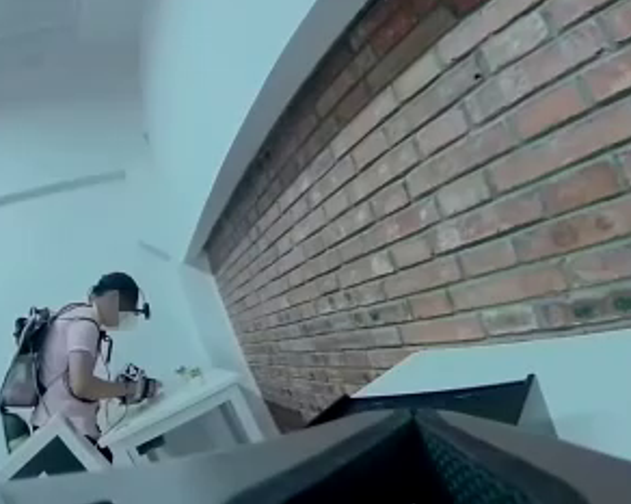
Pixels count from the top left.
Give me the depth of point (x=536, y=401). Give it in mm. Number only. 201
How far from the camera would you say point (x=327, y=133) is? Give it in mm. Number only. 782
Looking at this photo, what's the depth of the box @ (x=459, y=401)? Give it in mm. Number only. 260
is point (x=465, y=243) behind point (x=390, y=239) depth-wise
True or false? false
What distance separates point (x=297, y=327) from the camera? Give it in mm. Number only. 1227
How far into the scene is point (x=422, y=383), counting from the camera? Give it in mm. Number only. 506
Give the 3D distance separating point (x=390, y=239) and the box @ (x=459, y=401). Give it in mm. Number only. 453
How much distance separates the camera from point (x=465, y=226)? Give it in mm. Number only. 509
